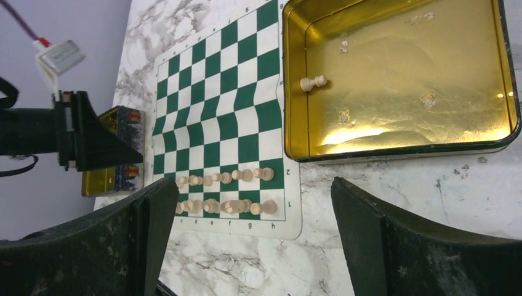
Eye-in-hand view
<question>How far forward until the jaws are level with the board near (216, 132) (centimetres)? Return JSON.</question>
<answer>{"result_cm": 19.8}</answer>
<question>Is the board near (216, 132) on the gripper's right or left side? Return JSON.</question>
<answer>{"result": "left"}</answer>
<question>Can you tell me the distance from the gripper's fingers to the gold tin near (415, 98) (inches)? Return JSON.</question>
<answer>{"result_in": 7.1}</answer>
